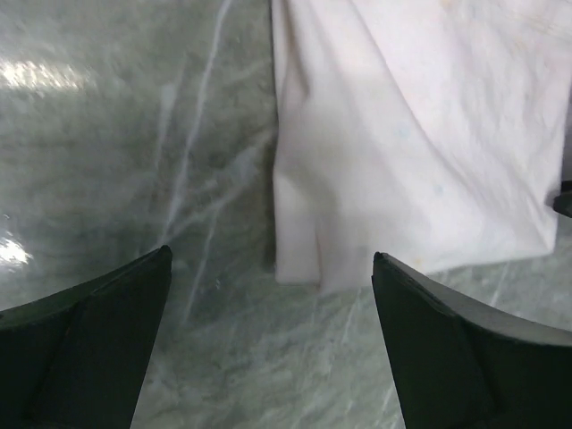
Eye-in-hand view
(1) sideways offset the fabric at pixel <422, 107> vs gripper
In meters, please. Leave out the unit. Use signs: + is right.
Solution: +0.078
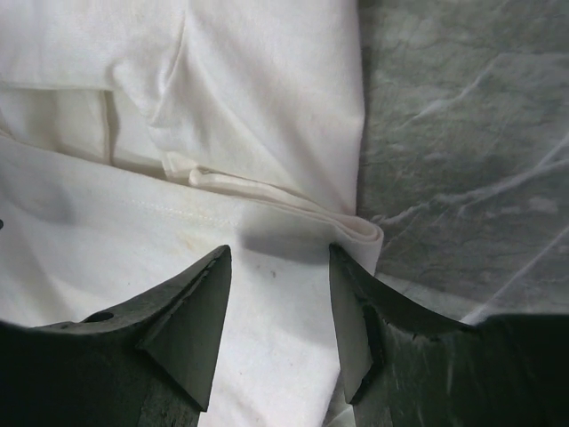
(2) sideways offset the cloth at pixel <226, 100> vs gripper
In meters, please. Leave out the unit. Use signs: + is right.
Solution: -0.017
